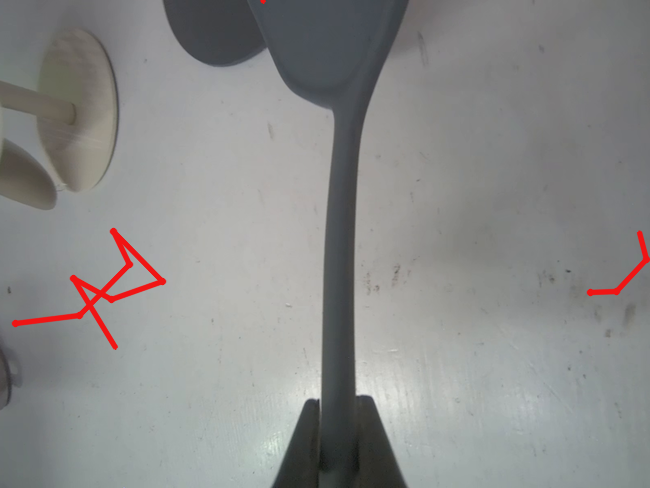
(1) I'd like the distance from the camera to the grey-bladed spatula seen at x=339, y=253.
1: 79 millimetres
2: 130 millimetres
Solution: 1
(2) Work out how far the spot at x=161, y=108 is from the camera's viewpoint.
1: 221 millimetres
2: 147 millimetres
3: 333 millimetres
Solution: 1
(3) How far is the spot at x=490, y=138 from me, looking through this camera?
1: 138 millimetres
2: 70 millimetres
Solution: 1
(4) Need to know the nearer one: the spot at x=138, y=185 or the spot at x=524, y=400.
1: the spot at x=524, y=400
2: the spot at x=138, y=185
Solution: 1
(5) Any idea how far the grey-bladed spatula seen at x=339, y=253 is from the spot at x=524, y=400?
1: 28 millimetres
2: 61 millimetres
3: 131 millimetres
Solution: 3
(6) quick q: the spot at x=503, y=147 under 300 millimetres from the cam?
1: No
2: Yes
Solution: 2
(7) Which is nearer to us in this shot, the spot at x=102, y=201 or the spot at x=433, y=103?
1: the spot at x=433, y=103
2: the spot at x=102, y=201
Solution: 1
